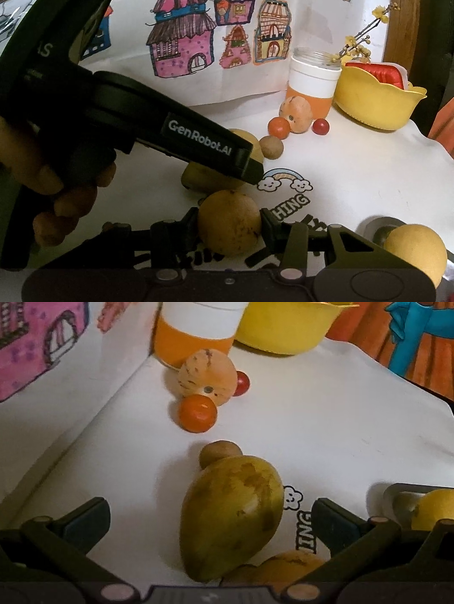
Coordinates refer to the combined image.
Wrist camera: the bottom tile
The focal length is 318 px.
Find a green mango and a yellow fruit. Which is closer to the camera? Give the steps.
Green mango: pixel (231, 518), depth ≈ 14.2 cm
Yellow fruit: pixel (445, 510), depth ≈ 18.1 cm
Compare the depths: 14.2 < 18.1
Closer: green mango
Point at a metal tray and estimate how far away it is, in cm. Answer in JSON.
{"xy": [391, 497], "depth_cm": 23.1}
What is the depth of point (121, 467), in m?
0.20
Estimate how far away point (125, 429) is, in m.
0.23
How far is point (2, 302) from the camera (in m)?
0.09
